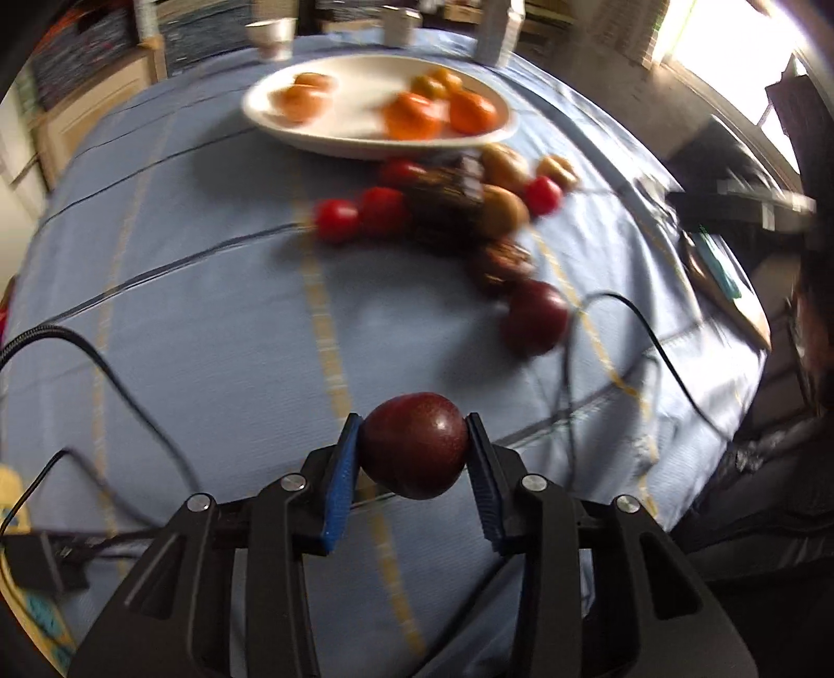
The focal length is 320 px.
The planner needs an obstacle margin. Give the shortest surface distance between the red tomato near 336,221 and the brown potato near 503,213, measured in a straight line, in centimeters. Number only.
6.7
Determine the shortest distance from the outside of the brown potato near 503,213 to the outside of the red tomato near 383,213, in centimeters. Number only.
4.0
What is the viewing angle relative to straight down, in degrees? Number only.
26
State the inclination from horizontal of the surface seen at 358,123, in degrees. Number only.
1
